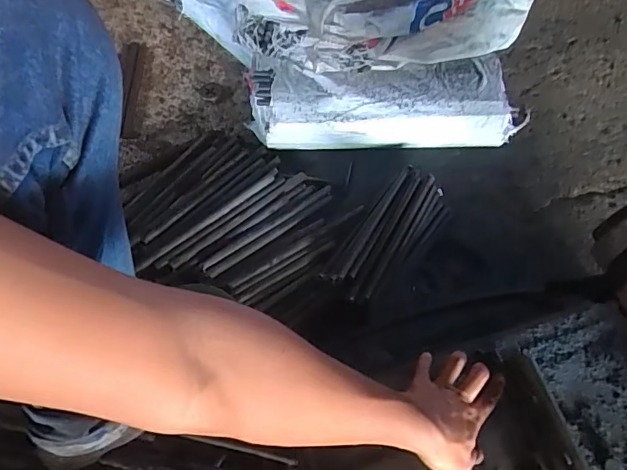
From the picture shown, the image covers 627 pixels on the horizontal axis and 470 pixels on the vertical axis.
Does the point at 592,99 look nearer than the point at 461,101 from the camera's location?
No

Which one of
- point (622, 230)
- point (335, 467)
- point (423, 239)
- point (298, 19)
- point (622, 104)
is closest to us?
point (622, 230)

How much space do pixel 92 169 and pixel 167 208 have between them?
385mm

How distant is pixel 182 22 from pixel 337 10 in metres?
0.43

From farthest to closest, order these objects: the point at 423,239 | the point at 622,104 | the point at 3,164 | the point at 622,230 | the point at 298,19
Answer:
the point at 622,104 > the point at 423,239 > the point at 298,19 > the point at 622,230 > the point at 3,164

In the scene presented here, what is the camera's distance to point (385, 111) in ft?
2.28

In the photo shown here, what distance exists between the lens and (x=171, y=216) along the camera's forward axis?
658 mm

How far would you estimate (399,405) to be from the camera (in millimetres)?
382

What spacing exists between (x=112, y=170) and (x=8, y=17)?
12.2 centimetres

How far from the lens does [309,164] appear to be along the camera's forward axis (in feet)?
2.41

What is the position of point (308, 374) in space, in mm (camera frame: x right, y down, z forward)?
(-3, 94, 324)

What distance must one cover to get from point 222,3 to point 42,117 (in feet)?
2.23

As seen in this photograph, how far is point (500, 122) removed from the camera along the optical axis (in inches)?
28.43

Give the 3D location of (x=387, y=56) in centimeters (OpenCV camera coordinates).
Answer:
(10.4, -25.2, 68.2)

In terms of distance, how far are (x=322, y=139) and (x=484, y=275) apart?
1.001 feet

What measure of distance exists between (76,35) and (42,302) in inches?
5.44

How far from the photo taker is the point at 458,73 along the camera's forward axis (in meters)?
0.71

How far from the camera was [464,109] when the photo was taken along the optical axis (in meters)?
0.71

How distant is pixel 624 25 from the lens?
0.89 m

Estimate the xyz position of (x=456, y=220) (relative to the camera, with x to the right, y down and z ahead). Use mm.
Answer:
(208, -21, 704)

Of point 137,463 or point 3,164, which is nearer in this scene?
point 3,164

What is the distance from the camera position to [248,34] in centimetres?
65.9

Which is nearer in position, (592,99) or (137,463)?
(137,463)
